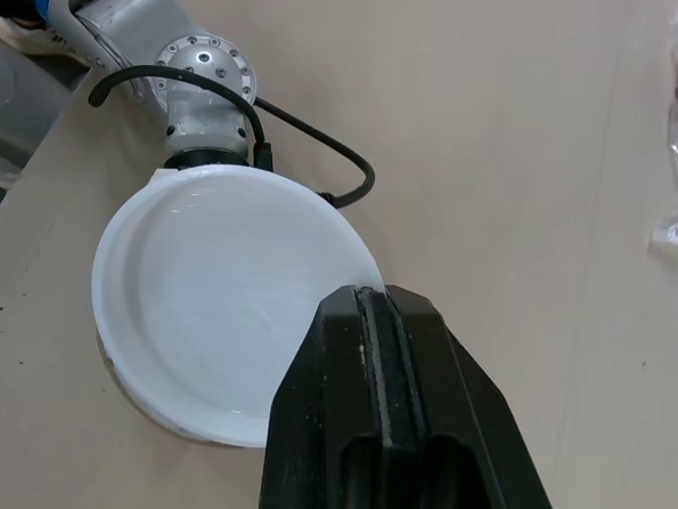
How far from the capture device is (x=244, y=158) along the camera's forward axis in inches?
9.44

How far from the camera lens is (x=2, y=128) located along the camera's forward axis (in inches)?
16.87

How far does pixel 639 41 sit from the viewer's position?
0.480 metres

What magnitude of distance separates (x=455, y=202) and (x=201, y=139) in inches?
7.61

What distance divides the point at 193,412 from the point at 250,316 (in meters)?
0.027

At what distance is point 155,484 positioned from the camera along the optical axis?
231 mm

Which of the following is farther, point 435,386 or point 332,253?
point 332,253

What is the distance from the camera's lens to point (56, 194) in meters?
0.256

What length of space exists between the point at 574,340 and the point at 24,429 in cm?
36.3

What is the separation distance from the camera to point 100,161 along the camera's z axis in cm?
26.8

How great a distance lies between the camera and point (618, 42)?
466mm

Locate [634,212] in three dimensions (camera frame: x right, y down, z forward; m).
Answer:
(0.267, -0.038, 0.398)

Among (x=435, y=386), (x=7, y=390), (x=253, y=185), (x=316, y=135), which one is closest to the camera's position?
(x=435, y=386)

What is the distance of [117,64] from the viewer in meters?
0.241

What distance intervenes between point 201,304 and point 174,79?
0.163 metres

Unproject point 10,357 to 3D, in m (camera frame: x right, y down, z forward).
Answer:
(-0.173, 0.054, 0.227)

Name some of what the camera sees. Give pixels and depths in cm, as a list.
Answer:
- white lid [217, 289]: 10.8 cm

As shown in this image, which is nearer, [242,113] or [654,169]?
[242,113]
